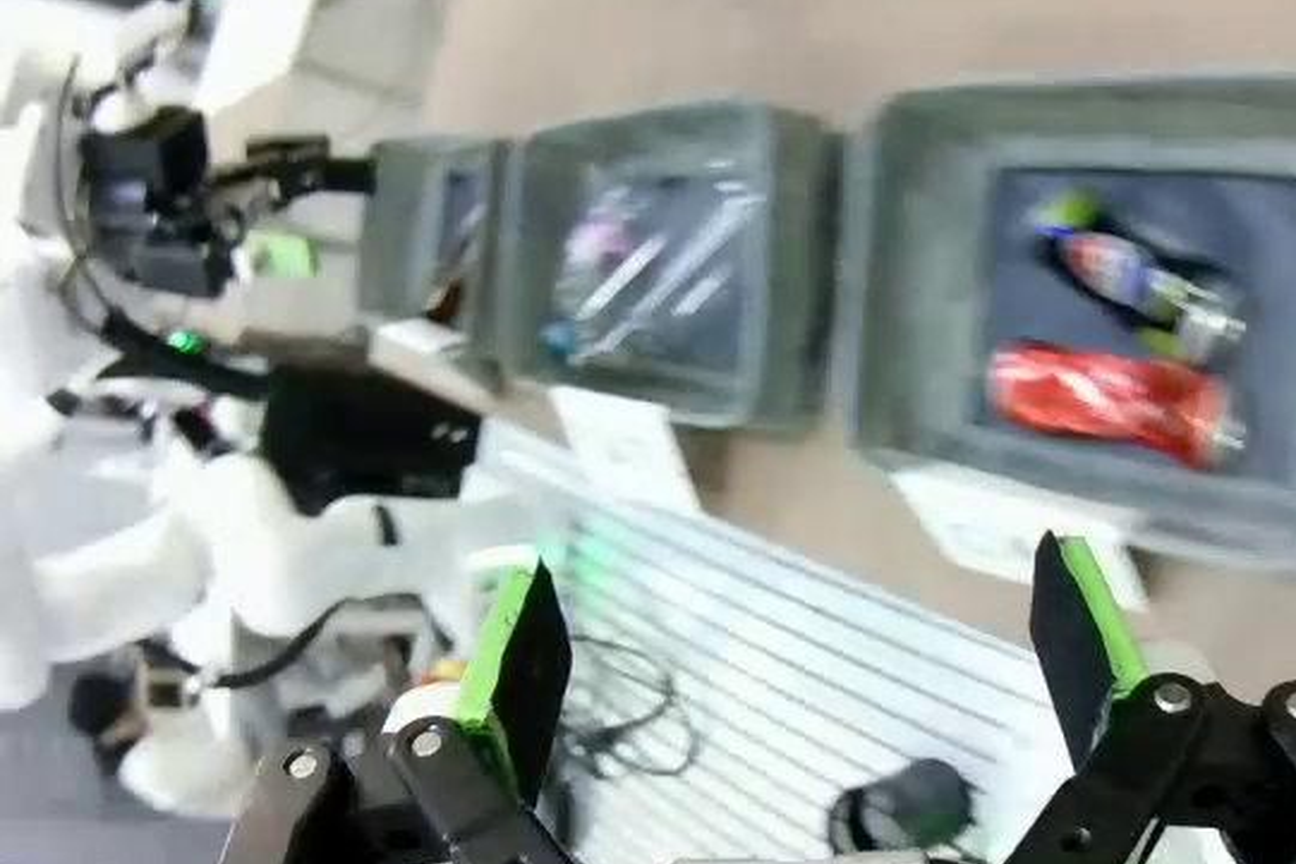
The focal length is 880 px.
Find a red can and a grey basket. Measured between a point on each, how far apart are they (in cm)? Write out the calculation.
Red can: pixel (1167, 408), depth ~ 41.8 cm
Grey basket: pixel (935, 151), depth ~ 53.1 cm
Difference in the image plane ~ 18.6 cm
Depth difference = 53.1 - 41.8 = 11.3 cm
Total distance = sqrt(difference in the image plane**2 + depth difference**2) = sqrt(18.6**2 + 11.3**2) = 21.8 cm
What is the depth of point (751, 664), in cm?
81.9
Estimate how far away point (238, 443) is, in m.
1.778
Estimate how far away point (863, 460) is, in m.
0.499
